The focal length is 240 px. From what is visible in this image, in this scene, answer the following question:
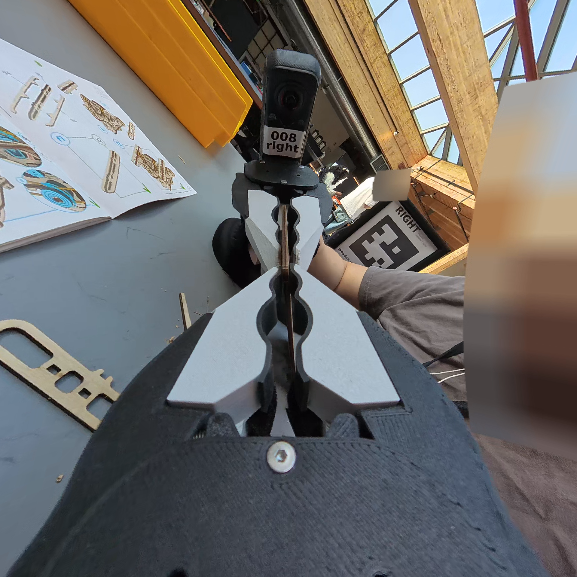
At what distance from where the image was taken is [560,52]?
366.5cm

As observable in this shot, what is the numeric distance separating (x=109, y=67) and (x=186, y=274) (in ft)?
1.035

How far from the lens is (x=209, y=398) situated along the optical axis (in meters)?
0.065

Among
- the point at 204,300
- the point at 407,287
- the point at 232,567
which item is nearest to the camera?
the point at 232,567

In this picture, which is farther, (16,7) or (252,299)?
(16,7)

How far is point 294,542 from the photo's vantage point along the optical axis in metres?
0.040

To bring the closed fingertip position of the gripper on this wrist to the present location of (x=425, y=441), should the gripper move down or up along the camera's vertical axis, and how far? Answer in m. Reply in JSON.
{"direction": "down", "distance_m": 0.050}

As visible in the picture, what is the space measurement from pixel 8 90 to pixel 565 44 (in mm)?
6493

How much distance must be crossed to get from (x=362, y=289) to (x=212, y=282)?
0.321m

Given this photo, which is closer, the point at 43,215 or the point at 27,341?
the point at 27,341

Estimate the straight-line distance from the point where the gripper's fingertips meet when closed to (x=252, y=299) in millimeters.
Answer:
55

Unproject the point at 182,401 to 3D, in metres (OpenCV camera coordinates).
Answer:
(-0.028, 0.030, 0.065)

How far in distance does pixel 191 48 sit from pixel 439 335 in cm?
54.6

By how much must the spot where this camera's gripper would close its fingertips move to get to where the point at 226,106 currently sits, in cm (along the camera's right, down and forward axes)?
(-9.8, -27.5, 23.2)

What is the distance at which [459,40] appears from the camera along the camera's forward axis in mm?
3015

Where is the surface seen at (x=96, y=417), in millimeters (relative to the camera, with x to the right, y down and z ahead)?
(-86, 58, 108)

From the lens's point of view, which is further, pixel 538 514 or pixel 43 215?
pixel 538 514

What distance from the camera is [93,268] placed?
14.7 cm

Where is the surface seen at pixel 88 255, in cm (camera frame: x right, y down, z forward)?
(-12.3, -2.0, 14.9)

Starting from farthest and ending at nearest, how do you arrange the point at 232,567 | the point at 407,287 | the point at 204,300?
the point at 407,287
the point at 204,300
the point at 232,567

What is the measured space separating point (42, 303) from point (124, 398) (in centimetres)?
9.4

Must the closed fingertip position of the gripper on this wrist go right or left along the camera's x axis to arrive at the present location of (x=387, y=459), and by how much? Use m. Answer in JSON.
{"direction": "right", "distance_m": 0.021}

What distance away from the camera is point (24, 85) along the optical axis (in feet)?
0.554

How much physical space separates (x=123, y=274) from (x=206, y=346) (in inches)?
4.71

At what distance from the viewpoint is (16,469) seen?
0.280ft

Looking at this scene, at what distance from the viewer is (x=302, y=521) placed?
1.65 inches

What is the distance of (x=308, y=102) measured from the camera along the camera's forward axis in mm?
202
